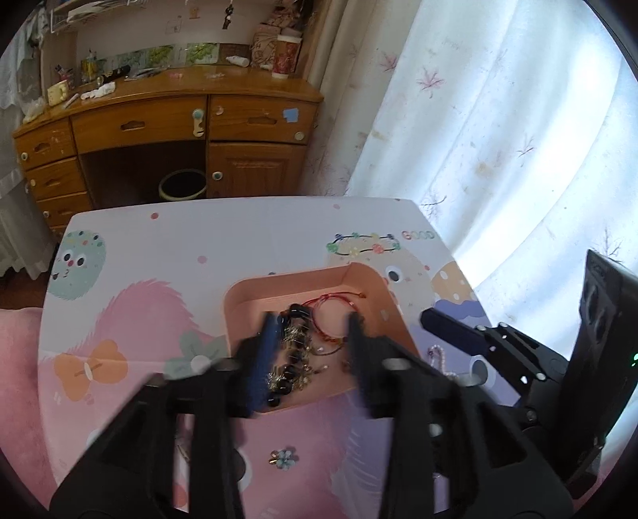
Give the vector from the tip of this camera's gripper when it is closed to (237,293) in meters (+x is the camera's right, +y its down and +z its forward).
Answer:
(-0.076, 0.009, 0.107)

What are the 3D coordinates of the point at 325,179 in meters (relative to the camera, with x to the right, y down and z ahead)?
(0.037, -0.218, 0.737)

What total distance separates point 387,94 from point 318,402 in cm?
51.6

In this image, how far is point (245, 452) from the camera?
0.162 m

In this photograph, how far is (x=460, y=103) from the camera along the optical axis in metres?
0.353

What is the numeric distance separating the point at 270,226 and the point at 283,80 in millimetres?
684

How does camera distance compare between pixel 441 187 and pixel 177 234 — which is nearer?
pixel 177 234

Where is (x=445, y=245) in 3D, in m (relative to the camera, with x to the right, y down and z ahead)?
(0.262, -0.010, 0.435)

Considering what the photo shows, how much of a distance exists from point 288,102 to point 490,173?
59.1 centimetres

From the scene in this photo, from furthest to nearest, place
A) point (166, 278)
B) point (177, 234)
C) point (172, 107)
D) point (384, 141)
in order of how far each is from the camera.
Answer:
point (172, 107)
point (384, 141)
point (177, 234)
point (166, 278)

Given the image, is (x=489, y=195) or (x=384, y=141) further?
(x=384, y=141)

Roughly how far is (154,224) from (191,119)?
48.0 centimetres

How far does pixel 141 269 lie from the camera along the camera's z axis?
0.822 ft

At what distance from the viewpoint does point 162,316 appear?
225 mm

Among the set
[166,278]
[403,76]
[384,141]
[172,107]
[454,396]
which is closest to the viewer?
[454,396]

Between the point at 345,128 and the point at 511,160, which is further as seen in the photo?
the point at 345,128

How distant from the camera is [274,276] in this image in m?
0.243

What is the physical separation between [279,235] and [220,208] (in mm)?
100

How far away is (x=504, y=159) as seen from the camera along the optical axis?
0.278m

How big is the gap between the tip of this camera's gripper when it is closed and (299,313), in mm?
133

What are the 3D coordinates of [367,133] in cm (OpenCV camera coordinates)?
(12.1, -26.2, 49.7)

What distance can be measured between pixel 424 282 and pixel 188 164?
773 millimetres

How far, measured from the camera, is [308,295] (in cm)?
28.8

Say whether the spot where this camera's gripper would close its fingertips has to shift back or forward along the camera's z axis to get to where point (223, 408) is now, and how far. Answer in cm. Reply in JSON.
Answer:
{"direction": "back", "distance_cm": 7.2}

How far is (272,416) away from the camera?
7.61 inches

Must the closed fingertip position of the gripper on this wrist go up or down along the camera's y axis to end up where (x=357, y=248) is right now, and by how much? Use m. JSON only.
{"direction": "up", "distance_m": 0.038}

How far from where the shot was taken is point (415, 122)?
425 mm
